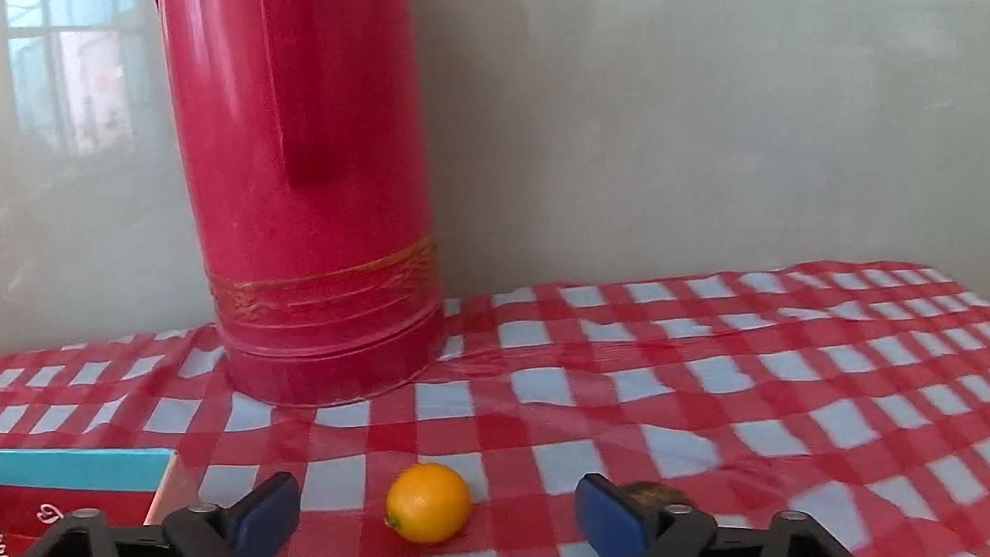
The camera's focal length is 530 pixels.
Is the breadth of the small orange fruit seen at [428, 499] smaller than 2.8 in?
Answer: yes
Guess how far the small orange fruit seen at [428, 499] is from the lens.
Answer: 7.5 in
